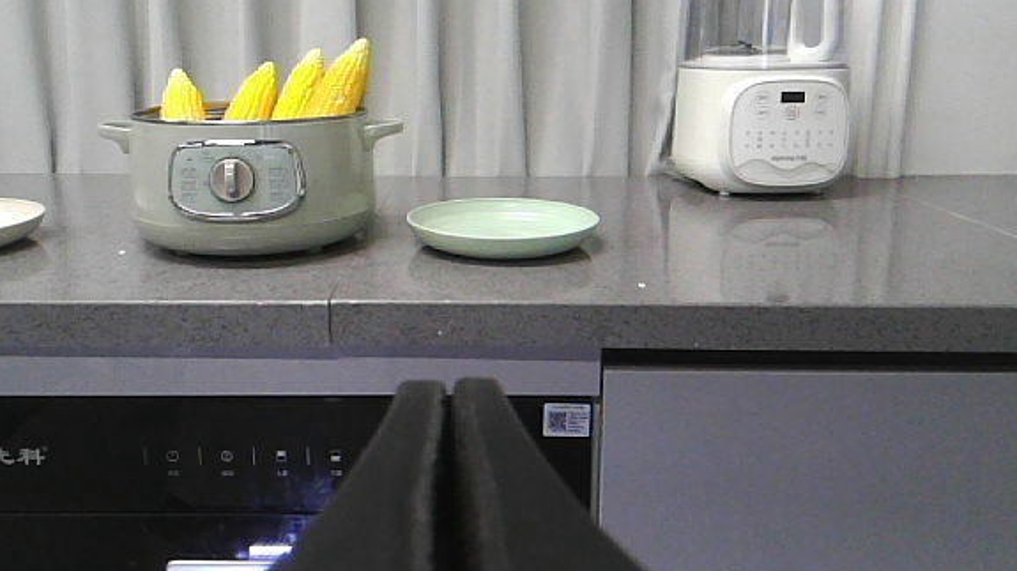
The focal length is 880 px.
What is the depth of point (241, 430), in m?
0.77
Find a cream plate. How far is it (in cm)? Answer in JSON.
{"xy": [469, 218], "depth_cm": 97.6}
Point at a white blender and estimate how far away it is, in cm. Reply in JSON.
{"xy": [759, 128], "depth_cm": 111.7}
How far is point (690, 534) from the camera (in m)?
0.78
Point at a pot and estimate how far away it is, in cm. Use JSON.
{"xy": [221, 186], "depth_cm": 79.4}
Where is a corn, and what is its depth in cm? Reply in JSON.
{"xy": [257, 98], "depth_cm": 97.1}
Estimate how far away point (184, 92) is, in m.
0.93
